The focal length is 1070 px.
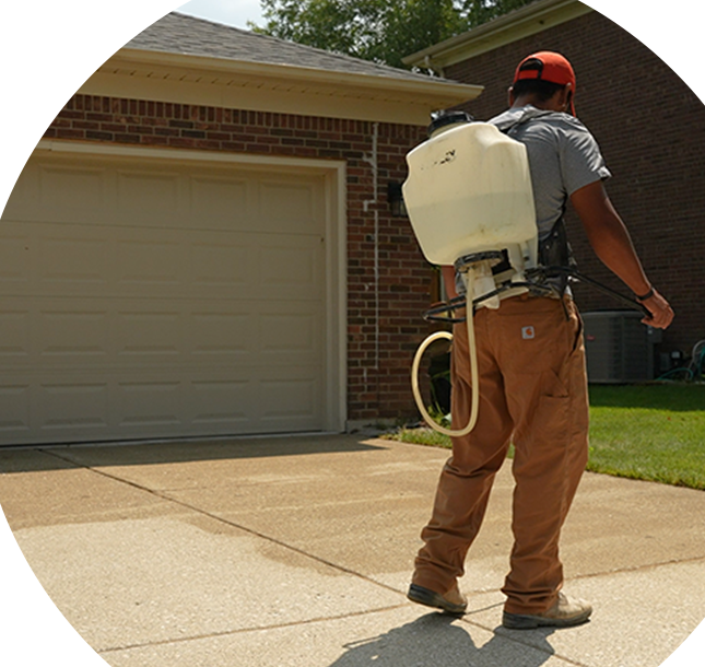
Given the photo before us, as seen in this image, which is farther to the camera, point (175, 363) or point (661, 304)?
point (175, 363)

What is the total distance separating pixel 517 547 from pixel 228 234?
6938 millimetres

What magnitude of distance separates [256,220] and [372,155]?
1368 mm

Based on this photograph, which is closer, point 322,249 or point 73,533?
point 73,533

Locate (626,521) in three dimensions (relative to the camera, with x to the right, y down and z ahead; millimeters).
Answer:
(1569, 1072, 6036)

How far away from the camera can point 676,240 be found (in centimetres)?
1739

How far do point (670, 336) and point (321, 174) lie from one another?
29.4 ft

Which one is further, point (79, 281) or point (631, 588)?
point (79, 281)

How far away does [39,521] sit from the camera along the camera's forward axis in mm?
6212

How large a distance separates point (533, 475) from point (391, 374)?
22.8ft

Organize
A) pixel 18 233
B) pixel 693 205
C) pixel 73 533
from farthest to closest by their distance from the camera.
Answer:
pixel 693 205, pixel 18 233, pixel 73 533

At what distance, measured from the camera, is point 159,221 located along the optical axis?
10259 millimetres

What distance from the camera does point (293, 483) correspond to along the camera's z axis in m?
7.49

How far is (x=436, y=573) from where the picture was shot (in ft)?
13.6

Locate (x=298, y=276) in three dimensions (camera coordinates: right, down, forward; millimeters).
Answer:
(-538, -576, 10768)

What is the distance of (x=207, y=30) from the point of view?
11.8 metres

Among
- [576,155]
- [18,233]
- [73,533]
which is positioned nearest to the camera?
[576,155]

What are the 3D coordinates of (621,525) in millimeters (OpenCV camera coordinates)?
(1510, 1077, 5925)

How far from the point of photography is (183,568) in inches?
199

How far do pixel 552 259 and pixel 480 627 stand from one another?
144cm

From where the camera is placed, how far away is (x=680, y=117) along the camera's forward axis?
1743cm

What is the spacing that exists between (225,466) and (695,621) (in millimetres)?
4896

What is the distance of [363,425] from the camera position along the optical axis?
424 inches
